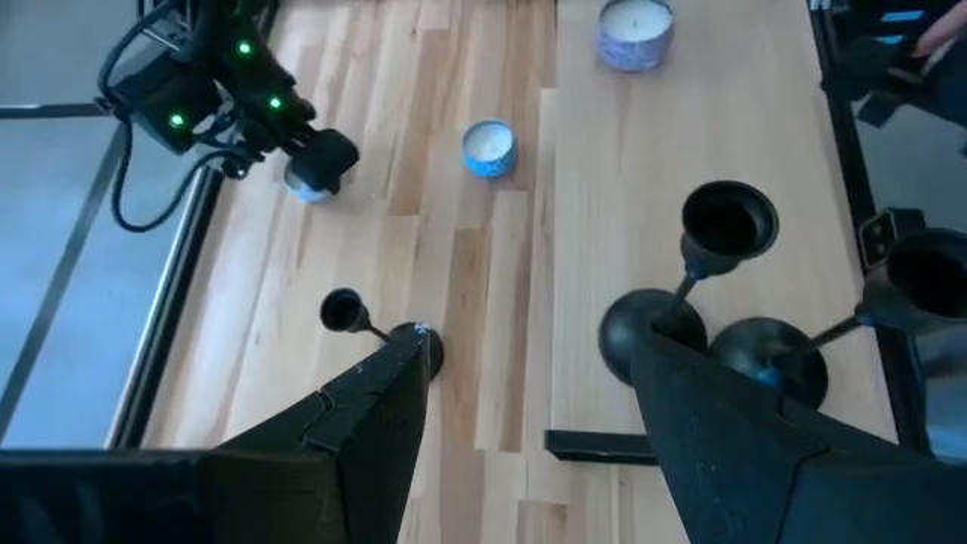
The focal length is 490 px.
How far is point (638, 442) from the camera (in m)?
0.28
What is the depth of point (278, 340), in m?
0.54
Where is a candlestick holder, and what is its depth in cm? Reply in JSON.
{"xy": [730, 218], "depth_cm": 17.8}
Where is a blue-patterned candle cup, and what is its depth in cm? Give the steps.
Pixel: (488, 138)
Endpoints: (489, 120), (489, 177)
Span in pixels = 177 − 120 = 57 px
Real span ≈ 6.8 cm
Distance from the camera = focal length × real span / span in pixels = 490 × 6.8 / 57 = 58.5 cm
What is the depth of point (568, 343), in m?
0.34
